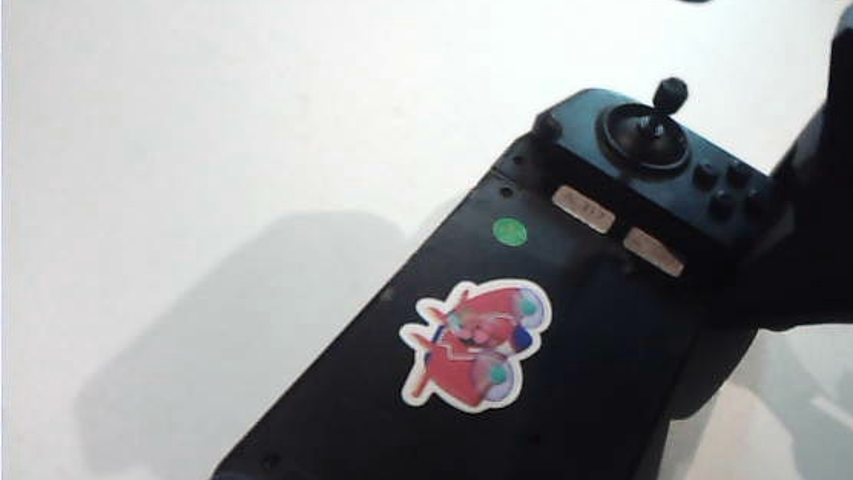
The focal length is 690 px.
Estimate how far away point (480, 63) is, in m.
0.274
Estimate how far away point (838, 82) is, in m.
0.188
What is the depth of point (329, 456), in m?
0.144
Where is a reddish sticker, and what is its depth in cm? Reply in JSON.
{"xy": [474, 342], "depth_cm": 17.1}
